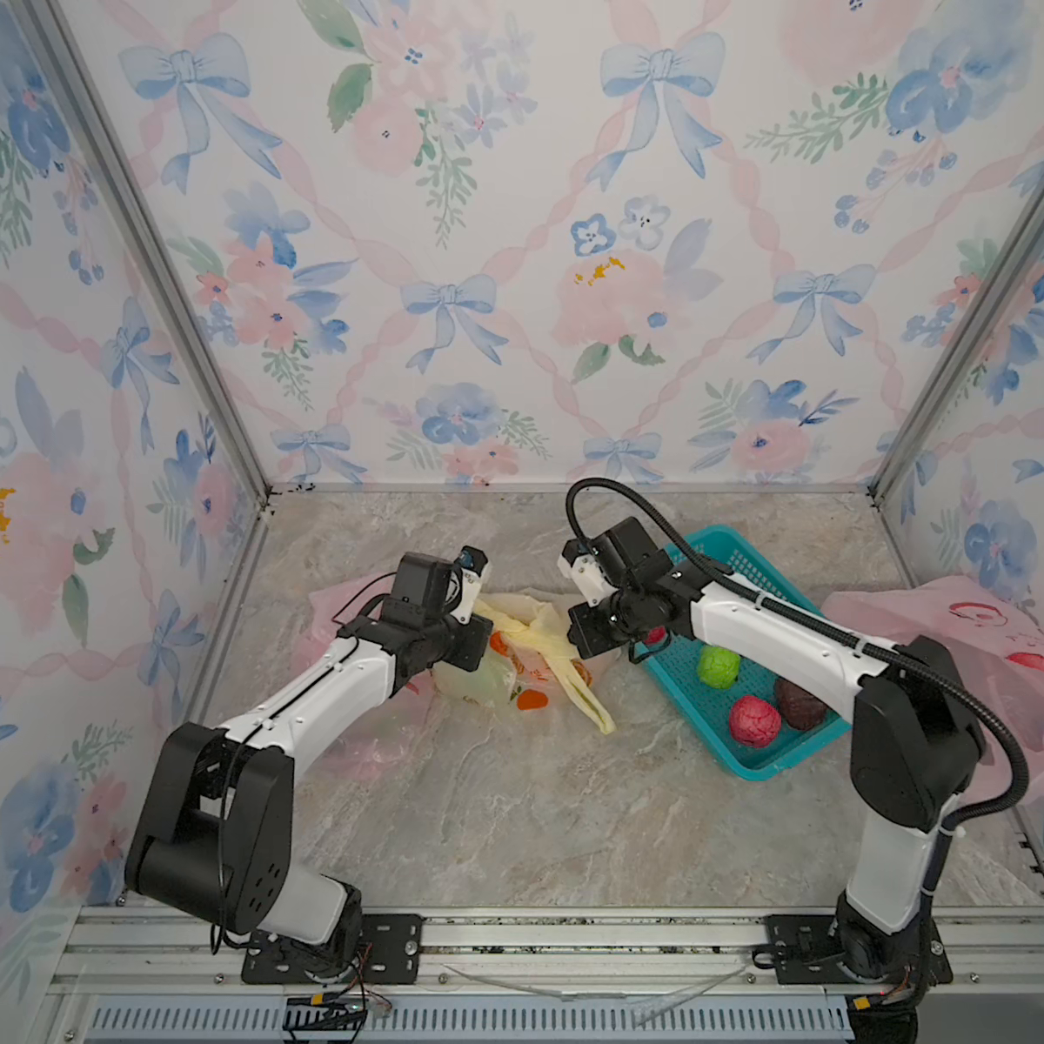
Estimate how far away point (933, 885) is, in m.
0.598
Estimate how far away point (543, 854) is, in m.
0.829
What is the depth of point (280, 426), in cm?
116.6
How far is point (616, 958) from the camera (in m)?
0.765
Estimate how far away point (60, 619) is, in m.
0.740
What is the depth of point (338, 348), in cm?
104.9
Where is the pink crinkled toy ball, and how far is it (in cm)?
(754, 720), 87.6 cm
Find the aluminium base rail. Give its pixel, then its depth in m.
(682, 965), 0.755 m
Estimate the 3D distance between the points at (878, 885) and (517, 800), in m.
0.432
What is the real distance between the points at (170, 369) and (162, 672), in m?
0.454
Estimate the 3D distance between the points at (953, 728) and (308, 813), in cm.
74.8
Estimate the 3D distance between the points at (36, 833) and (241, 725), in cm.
43.3
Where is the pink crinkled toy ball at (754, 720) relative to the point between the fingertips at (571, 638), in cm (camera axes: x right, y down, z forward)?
24.6, 10.8, -2.5
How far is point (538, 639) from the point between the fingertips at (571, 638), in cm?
4.6
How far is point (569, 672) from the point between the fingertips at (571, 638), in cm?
4.8
